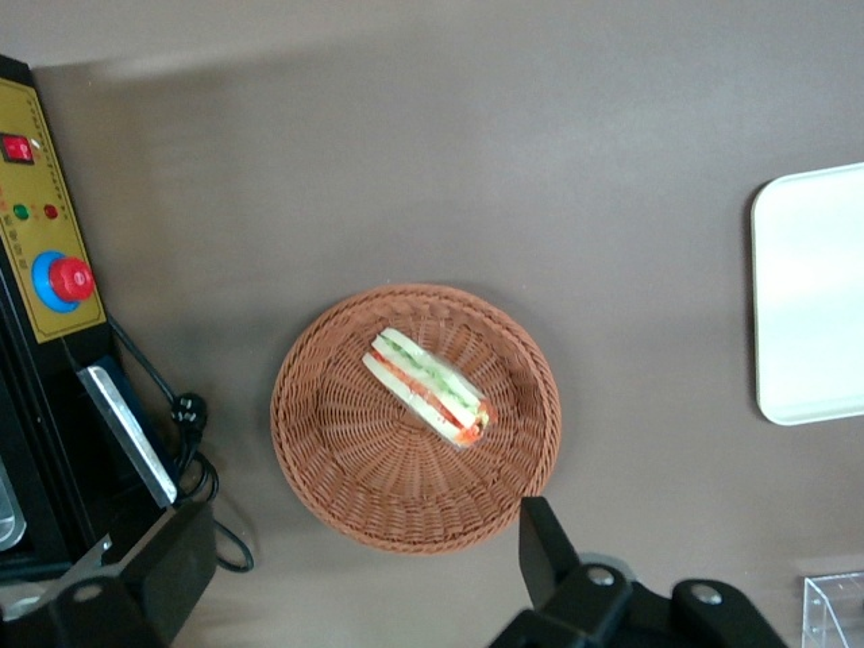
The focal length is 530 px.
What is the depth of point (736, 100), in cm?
50.3
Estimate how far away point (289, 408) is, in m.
0.529
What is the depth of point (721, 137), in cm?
51.0
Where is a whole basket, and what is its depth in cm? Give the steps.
Position in the image: (338, 473)
Endpoints: (270, 419), (560, 419)
Span in pixels = 560 − 270 = 290 px
Physical span ≈ 29.1 cm
Distance = focal length × physical span / span in pixels = 530 × 29.1 / 290 = 53.2 cm
